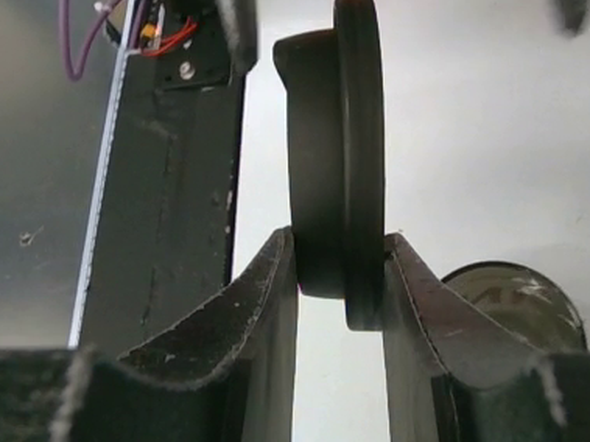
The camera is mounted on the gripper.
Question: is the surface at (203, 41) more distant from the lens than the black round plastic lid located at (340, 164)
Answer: yes

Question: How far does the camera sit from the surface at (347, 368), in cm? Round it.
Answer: about 43cm

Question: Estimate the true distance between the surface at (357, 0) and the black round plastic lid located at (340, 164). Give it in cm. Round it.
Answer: about 4cm

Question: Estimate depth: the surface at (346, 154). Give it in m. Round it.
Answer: about 0.13m

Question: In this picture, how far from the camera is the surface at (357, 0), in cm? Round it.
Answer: about 15cm

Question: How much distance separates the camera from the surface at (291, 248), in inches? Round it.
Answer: about 5in

